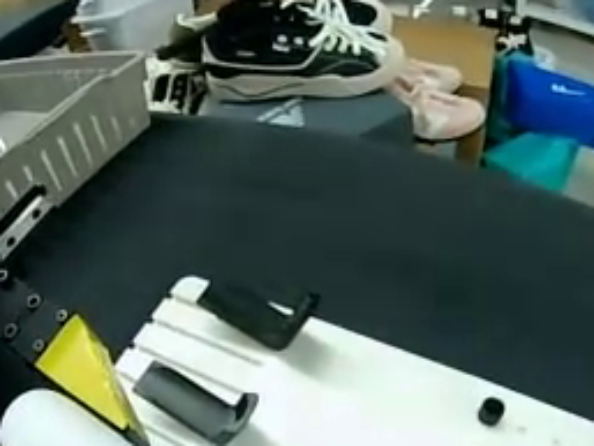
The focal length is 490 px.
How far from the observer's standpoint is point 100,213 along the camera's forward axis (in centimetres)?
38.4

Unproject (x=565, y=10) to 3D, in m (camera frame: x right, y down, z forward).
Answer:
(1.624, -1.411, 2.492)

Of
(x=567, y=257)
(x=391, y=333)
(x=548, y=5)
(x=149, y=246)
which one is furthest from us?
(x=548, y=5)

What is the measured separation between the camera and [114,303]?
30.7cm

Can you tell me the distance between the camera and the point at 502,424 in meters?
0.211

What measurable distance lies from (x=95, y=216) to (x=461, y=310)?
291 mm

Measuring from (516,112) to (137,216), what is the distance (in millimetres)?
1084

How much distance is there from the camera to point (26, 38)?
114.8 centimetres

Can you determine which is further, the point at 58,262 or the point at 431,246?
the point at 58,262

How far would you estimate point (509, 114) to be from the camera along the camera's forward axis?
3.922ft

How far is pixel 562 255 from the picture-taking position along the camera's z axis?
29.9 centimetres

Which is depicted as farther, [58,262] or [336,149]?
[336,149]

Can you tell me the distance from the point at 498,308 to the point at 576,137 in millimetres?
1117

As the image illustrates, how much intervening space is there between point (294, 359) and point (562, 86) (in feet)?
4.108

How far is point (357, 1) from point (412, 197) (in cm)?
54.4

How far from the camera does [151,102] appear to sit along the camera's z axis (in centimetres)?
84.6

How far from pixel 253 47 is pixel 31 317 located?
2.048ft

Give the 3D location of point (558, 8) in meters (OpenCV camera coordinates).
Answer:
(1.587, -1.426, 2.513)

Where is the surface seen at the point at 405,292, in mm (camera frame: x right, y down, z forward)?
(66, 40, 288)

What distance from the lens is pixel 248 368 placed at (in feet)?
0.823

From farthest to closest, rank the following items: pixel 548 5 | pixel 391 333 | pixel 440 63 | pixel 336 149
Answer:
1. pixel 548 5
2. pixel 440 63
3. pixel 336 149
4. pixel 391 333

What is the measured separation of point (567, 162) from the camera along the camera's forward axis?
1175 millimetres

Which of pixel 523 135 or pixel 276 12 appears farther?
pixel 523 135
